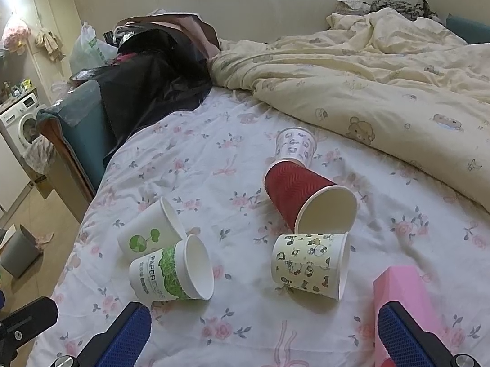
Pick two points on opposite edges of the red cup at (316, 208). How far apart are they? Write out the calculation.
Physical span ~ 13.4 cm
Edges: (264, 182), (352, 226)
Span in pixels = sqrt((352 - 264)**2 + (226 - 182)**2) = 98 px
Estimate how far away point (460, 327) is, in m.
0.215
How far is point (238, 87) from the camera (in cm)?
79.1
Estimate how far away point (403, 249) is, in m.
0.306
